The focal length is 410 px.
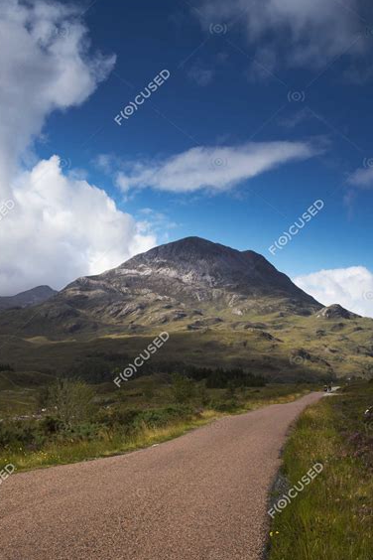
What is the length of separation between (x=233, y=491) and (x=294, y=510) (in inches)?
90.5

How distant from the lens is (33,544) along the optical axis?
646 cm

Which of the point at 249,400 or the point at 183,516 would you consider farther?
the point at 249,400

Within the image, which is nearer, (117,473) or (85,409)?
(117,473)

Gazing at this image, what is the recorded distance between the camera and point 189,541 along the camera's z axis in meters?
7.03

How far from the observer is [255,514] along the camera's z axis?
28.7 ft

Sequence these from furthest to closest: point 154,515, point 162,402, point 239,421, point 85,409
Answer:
point 162,402, point 85,409, point 239,421, point 154,515

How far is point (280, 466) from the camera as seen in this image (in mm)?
14143

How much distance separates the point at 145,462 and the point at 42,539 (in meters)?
7.60

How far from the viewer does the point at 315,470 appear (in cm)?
1209

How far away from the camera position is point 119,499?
30.2 feet

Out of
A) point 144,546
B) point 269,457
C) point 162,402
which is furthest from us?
point 162,402

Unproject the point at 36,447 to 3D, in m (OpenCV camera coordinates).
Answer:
(-6.41, 7.23, 17.03)

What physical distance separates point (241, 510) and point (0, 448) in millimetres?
11857

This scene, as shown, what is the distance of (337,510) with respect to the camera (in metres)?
8.38

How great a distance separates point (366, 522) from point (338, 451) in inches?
305

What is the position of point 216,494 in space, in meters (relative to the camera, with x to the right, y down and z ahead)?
(0.76, 5.49, 10.11)

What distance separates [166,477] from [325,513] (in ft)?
16.6

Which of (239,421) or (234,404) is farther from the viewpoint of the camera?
(234,404)

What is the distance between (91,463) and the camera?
45.1ft

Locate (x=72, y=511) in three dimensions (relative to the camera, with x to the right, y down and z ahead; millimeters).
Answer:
(-2342, 4821, 8182)

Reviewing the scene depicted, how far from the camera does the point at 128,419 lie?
2693 centimetres

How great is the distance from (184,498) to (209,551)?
9.99ft
